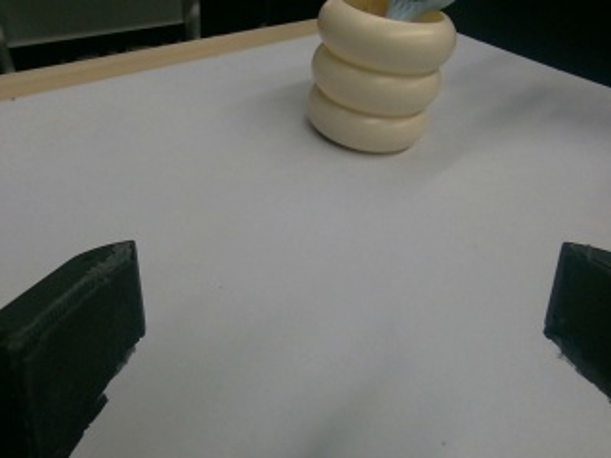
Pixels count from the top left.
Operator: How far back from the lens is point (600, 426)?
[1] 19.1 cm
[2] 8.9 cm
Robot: [1]
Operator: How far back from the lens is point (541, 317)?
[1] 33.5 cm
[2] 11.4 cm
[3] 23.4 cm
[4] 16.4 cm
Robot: [3]
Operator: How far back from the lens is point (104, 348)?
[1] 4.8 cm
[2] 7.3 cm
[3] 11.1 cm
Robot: [2]
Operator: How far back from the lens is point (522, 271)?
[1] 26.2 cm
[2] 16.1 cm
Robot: [1]
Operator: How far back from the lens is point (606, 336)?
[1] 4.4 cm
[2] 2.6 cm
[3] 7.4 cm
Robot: [3]
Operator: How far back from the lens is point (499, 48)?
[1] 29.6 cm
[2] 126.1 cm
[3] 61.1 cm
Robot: [3]
